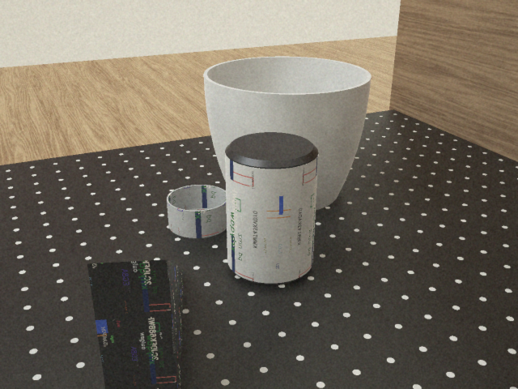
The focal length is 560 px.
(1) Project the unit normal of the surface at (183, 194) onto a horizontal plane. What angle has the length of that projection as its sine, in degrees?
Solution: 90
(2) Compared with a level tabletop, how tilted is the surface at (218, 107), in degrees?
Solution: 86
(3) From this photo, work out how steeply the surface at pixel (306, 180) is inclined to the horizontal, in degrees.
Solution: 90
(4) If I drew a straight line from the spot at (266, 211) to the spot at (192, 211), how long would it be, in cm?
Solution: 11.4
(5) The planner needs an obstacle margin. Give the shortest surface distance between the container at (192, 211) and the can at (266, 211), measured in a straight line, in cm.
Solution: 3.6
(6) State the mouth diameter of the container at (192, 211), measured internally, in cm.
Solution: 5.8
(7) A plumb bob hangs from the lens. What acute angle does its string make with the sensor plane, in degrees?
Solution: 25
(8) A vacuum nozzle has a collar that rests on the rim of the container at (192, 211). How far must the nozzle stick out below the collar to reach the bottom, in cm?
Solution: 2.6
